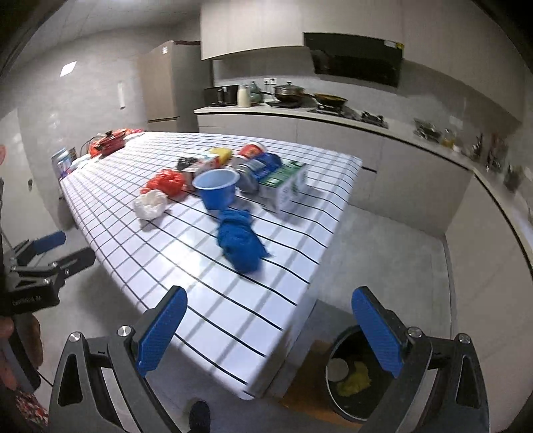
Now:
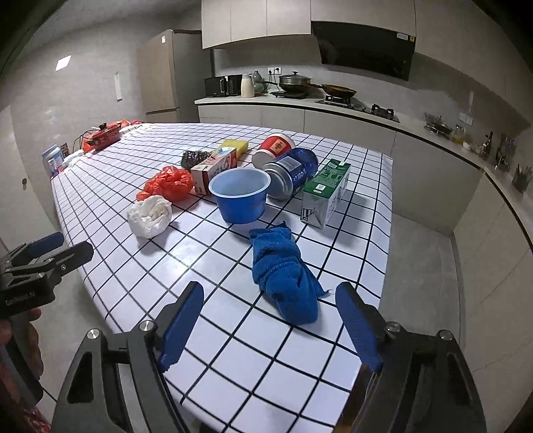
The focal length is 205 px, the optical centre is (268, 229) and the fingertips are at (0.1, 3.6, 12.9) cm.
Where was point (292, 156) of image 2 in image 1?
[259, 159]
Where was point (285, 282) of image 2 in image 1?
[232, 239]
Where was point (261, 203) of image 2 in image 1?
[231, 194]
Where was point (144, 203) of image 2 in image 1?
[146, 195]
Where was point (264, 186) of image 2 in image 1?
[232, 181]
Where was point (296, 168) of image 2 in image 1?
[260, 168]
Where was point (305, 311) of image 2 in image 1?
[247, 262]
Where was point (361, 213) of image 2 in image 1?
[315, 202]
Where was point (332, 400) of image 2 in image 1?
[264, 333]
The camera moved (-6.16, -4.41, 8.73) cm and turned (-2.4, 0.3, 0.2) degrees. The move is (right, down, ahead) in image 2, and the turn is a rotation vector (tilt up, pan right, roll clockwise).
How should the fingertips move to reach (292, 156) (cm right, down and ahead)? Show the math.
Same point in image 1: (259, 159)
Lens distortion: too large to triangulate
Estimated depth ~ 31.8 cm
Right of the camera ~ 4.0 cm
Down from the camera ~ -12.0 cm
From the fingertips = (right, down, depth) - fingertips = (4.0, -12.0, 31.8) - (0.1, 3.6, 12.9) = (3.9, -15.6, 18.9) cm
Between the fingers? no
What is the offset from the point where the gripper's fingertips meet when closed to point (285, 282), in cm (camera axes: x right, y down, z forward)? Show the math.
Same point in image 1: (232, 239)
Lens distortion: small
With the camera's turn undone = (232, 239) rotated by (2.4, -0.3, -0.2) degrees = (231, 231)
Parallax in x = 231 - 285 = -54 px
Pixels from centre = 231 - 268 = -37 px
Depth = (focal length * move right - pixels from centre * move ahead) / parallax = (205 * (-6.16) - (-37) * 8.73) / (-54) = (-1262.8 - (-323.01)) / (-54) = -939.79 / (-54) = 17.4 cm
Right of the camera = (x - centre x) * depth / focal length = (285 - 268) * 17.4 / 205 = 1.4 cm
Down from the camera = (y - centre y) * depth / focal length = (282 - 229) * 17.4 / 205 = 4.5 cm
From the fingertips = (right, down, depth) - fingertips = (1.4, 4.5, 17.4) - (0.1, 3.6, 12.9) = (1.3, 0.9, 4.5) cm
Between the fingers? no
